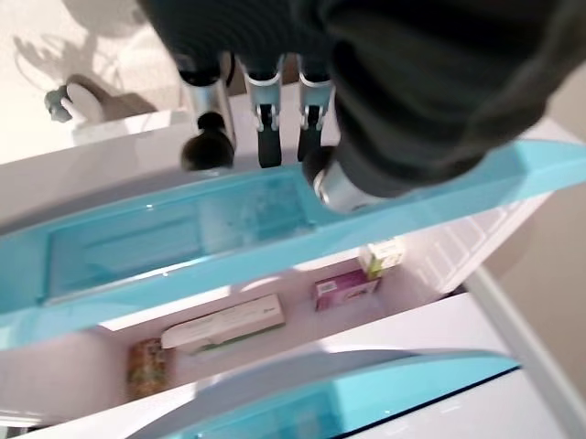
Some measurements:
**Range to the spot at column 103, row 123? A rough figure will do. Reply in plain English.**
Measured from the camera, the spot at column 103, row 123 is 60 centimetres away.

